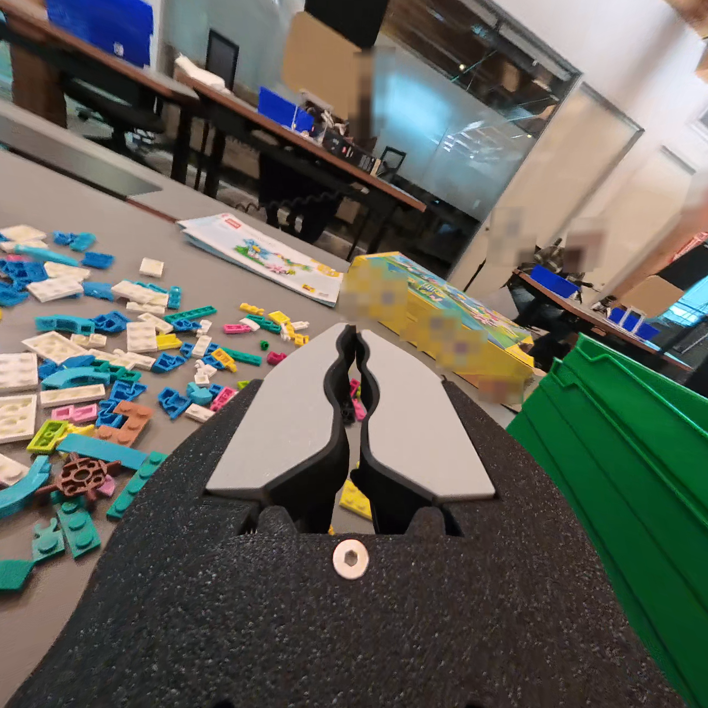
Let me know whether the green bin at x=621, y=440 is farther from the camera than 0.3 m. (Y/N) N
Not the pixel distance, the real one: how far is the spot at x=429, y=213 from the green bin at x=621, y=440 in metres? Round it. I get 4.0 m.
Quick one: depth of the spot at x=429, y=213 in metres? Round it. Maybe 3.6 m.
i need the depth for the spot at x=23, y=130
Measure in metres. Round it. Close to 0.4 m.
